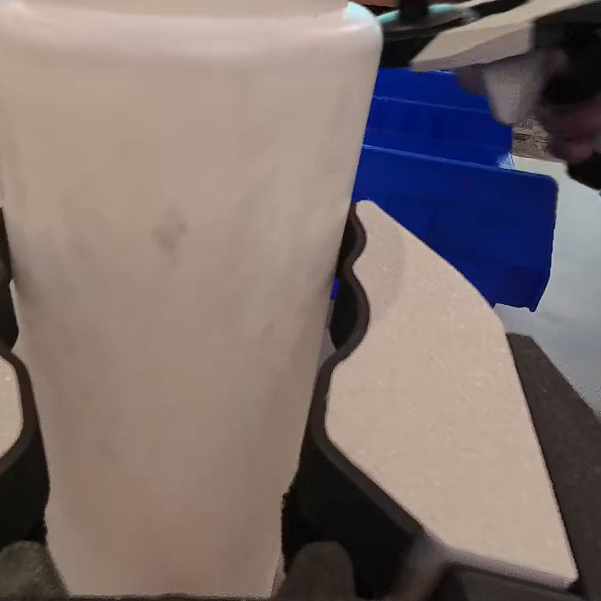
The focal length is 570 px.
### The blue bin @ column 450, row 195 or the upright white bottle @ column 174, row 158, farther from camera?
The blue bin

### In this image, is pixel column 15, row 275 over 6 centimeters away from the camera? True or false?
True

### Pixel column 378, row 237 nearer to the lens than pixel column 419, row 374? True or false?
False

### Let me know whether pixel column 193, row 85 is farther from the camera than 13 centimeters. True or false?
False

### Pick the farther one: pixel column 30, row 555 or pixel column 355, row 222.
Pixel column 355, row 222

